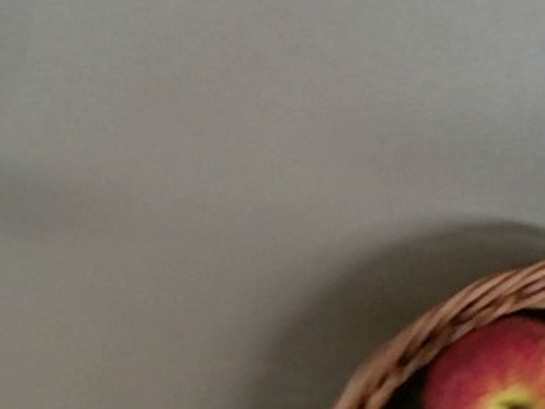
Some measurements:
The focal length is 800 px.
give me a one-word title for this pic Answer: Fruit
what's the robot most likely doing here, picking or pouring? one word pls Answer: Picking
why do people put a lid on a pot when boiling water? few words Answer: traps heat, boils faster
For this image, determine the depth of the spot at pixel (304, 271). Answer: Close to 39.5 cm.
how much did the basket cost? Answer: can't tell from a photo
